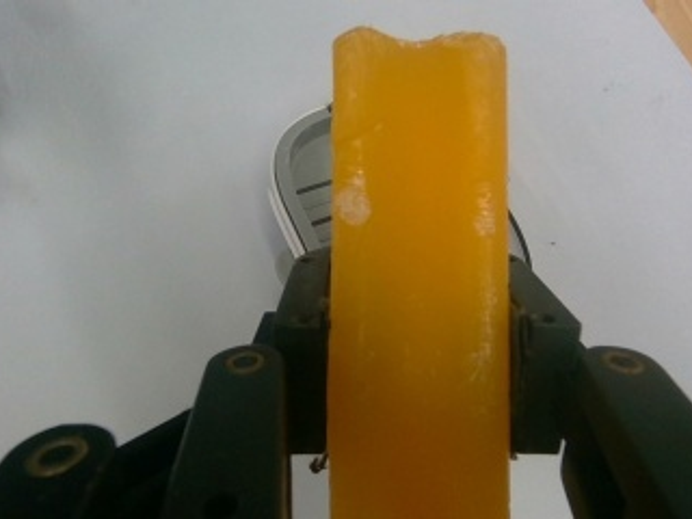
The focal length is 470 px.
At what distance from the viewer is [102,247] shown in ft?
0.823

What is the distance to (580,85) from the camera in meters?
0.264

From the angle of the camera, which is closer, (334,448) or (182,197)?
(334,448)

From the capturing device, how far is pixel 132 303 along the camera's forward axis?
24.4 centimetres

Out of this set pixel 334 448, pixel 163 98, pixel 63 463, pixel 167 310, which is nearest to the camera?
pixel 63 463

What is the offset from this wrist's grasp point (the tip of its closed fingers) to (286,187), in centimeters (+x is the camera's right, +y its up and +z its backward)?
(-3.8, 3.7, -8.7)

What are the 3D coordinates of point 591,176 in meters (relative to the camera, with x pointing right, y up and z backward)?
(0.134, 0.045, -0.251)

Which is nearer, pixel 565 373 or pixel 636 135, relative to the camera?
pixel 565 373

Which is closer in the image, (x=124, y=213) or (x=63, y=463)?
(x=63, y=463)

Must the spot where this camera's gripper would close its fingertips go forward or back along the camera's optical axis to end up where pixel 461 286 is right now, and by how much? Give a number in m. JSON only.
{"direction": "back", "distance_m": 0.036}

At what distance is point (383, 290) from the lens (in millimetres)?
76

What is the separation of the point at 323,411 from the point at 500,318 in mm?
33

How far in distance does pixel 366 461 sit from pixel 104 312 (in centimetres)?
20.9

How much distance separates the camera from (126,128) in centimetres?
26.6

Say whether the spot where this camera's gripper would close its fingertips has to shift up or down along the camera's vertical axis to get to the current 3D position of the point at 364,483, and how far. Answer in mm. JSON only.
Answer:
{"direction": "down", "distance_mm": 30}

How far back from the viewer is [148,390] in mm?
234

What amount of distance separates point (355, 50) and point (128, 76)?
0.799 feet

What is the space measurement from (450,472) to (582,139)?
0.779 ft

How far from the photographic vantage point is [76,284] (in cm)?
24.7

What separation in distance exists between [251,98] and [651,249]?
0.233 m

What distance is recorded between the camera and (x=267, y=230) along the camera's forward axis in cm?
25.0

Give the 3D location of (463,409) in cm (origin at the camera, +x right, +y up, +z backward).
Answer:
(1.9, -2.4, -7.5)

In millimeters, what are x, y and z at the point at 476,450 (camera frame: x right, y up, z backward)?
(21, -31, -74)

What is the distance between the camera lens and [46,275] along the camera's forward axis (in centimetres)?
24.9

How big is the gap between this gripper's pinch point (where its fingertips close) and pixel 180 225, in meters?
0.175

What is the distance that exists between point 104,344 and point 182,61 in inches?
6.45

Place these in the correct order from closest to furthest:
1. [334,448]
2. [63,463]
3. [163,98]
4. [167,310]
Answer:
1. [63,463]
2. [334,448]
3. [167,310]
4. [163,98]
